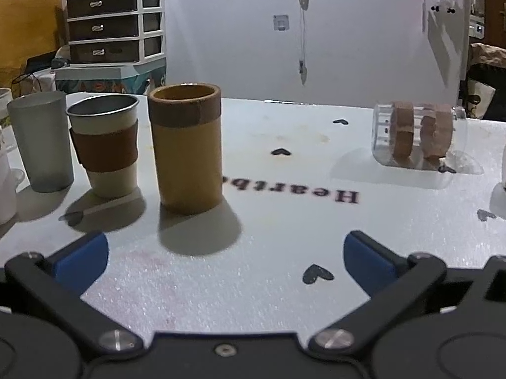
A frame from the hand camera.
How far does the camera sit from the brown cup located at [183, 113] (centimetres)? Depth: 33.4 centimetres.
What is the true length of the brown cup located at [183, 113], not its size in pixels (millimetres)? close to 136 millimetres
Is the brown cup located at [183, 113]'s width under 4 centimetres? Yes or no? No.
